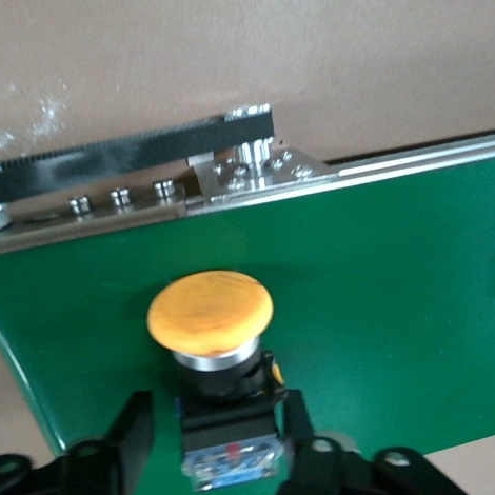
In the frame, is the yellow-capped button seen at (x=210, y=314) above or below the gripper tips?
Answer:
Above.
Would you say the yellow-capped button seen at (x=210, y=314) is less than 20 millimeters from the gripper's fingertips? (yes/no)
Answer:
No.
